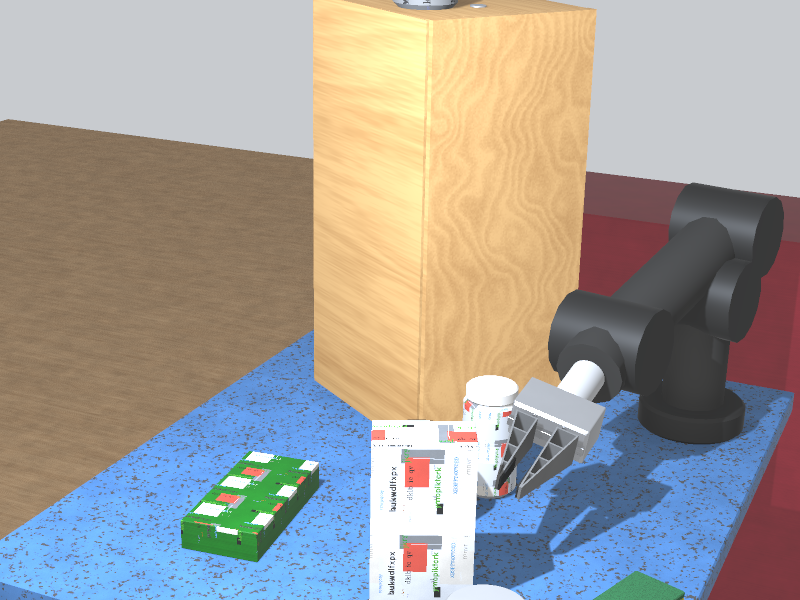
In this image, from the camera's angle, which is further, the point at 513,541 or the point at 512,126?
the point at 512,126

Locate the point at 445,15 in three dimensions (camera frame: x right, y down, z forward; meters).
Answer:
(0.051, -0.321, 1.516)

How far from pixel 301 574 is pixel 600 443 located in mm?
478

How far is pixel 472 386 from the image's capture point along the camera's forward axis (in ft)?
4.987

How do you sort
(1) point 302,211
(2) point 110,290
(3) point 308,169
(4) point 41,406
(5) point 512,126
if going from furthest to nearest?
1. (3) point 308,169
2. (1) point 302,211
3. (2) point 110,290
4. (4) point 41,406
5. (5) point 512,126

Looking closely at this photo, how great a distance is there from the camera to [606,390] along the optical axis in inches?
59.87

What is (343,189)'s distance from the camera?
1.701 m

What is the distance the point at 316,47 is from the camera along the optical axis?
5.579 ft

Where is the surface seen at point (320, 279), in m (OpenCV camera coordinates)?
(-0.106, -0.027, 1.796)

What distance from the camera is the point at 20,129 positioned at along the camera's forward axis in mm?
7064

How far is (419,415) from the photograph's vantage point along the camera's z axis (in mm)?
1637

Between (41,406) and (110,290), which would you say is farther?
(110,290)

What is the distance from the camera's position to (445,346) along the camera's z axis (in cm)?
161.8

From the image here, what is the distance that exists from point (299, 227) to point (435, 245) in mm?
3932

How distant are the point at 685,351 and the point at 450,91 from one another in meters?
0.457

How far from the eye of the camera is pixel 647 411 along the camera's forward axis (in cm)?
171.5

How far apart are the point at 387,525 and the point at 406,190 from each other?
44.0 cm
